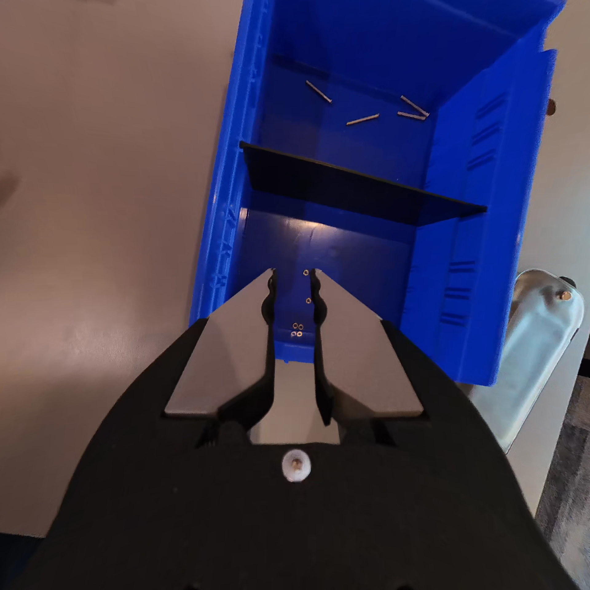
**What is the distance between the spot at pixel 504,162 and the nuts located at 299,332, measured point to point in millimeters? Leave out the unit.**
223

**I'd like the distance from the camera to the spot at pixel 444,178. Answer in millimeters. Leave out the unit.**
249

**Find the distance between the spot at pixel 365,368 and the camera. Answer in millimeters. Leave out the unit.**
75

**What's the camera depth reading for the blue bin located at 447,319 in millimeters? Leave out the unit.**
221

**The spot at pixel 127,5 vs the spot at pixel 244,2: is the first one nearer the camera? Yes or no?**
No.

